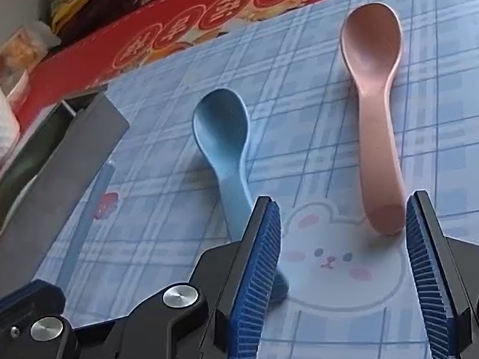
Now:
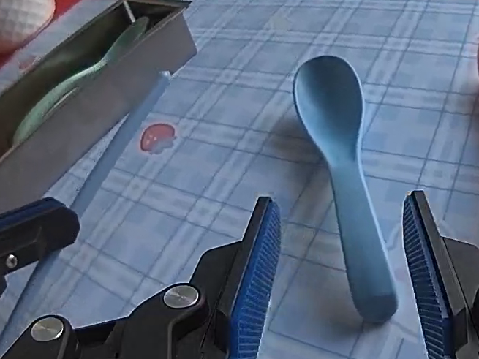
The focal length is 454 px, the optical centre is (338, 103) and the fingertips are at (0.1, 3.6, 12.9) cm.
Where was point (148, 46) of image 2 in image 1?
[82, 131]
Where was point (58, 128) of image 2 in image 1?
[27, 222]
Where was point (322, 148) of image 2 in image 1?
[216, 169]
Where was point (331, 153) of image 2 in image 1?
[222, 171]
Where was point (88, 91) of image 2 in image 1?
[40, 183]
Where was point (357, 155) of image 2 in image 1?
[241, 166]
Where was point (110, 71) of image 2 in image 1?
[54, 162]
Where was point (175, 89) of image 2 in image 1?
[115, 162]
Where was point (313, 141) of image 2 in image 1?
[212, 166]
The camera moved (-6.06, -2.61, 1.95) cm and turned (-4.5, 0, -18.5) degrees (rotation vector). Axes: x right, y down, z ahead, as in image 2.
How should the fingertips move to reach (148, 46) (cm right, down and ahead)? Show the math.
Match in image 1: (82, 131)
Lens distortion: too large to triangulate
Depth by eye ≈ 28.3 cm
Right of the camera ≈ -12.8 cm
Down from the camera ≈ -3.8 cm
Offset = (right, down, depth) − fingertips = (-12.8, -3.8, 28.3) − (0.1, 3.6, 12.9) = (-12.9, -7.4, 15.4) cm
Between the fingers? no
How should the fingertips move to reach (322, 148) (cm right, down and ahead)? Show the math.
Match in image 1: (216, 169)
Lens distortion: small
With the camera's turn undone = (216, 169) rotated by (4.5, 0, 18.5) degrees = (208, 92)
Parallax in x = 208 − 322 = -114 px
Pixels from centre = 208 − 338 = -130 px
Depth = (focal length × move right − pixels from centre × move ahead) ÷ parallax = (454 × (-6.06) − (-130) × 1.95) ÷ (-114) = (-2751.24 − (-253.5)) ÷ (-114) = -2497.74 ÷ (-114) = 21.9 cm
Right of the camera = (x − centre x) × depth ÷ focal length = (322 − 338) × 21.9 ÷ 454 = -0.8 cm
Down from the camera = (y − centre y) × depth ÷ focal length = (148 − 103) × 21.9 ÷ 454 = 2.2 cm
Offset = (right, down, depth) − fingertips = (-0.8, 2.2, 21.9) − (0.1, 3.6, 12.9) = (-0.9, -1.4, 9.0) cm
Between the fingers? no
